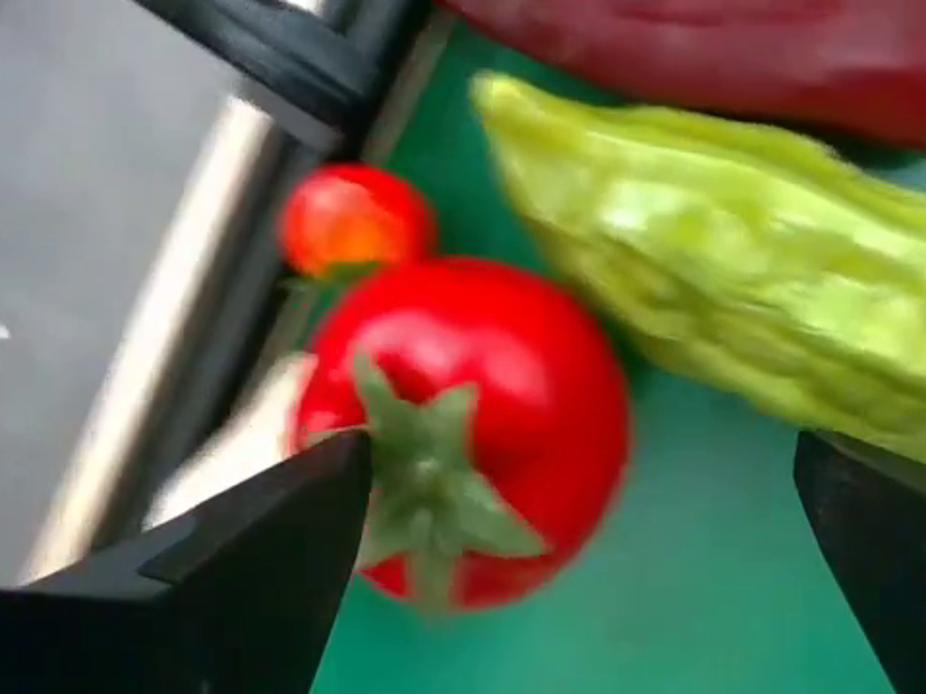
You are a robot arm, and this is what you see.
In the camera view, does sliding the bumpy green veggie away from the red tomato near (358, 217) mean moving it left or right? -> Right
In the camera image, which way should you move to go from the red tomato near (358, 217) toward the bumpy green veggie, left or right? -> Right
